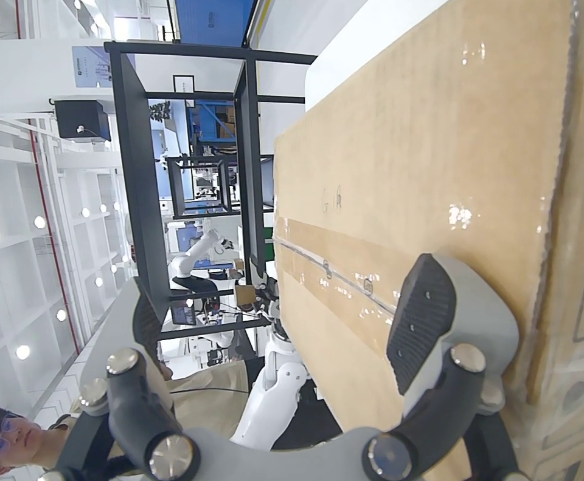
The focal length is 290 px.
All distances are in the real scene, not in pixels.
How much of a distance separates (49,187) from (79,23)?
94.90 inches

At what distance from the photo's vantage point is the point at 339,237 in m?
0.196

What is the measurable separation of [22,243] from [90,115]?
7.388 feet

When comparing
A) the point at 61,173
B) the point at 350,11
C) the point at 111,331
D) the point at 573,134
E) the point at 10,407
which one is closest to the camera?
the point at 573,134

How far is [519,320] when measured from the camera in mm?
80

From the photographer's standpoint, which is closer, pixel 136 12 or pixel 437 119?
pixel 437 119

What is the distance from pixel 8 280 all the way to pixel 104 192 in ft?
6.887

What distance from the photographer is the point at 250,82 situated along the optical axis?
815 mm

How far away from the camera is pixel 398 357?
9.1 centimetres

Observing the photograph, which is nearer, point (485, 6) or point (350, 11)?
point (485, 6)

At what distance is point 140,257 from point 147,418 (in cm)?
80.5

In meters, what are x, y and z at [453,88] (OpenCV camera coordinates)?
(0.055, -0.052, 0.099)

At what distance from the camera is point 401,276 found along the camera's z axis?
13.4 cm

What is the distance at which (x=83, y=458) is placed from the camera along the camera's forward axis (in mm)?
65

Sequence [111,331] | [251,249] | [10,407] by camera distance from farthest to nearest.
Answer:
[10,407]
[251,249]
[111,331]

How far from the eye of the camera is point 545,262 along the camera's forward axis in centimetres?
7.4

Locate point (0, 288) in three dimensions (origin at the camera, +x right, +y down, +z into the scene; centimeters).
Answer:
(-356.8, 59.4, 346.3)

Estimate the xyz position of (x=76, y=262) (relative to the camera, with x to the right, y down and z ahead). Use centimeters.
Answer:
(-330.0, 38.1, 446.0)

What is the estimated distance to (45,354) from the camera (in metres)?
4.055

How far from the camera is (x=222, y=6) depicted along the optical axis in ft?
10.098

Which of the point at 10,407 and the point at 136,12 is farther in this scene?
the point at 136,12

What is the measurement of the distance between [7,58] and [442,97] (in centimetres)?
421.2

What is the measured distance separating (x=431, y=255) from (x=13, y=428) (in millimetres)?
1133
